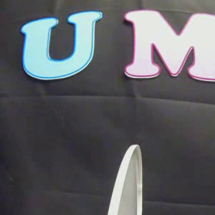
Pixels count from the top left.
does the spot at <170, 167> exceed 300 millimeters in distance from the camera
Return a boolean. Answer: true
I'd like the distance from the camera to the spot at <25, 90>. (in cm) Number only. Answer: 80.8
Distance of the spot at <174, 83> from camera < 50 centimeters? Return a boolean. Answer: false
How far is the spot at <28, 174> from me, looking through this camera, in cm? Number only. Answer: 75.9
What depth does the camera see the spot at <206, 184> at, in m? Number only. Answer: 0.658
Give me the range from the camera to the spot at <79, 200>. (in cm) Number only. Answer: 72.0
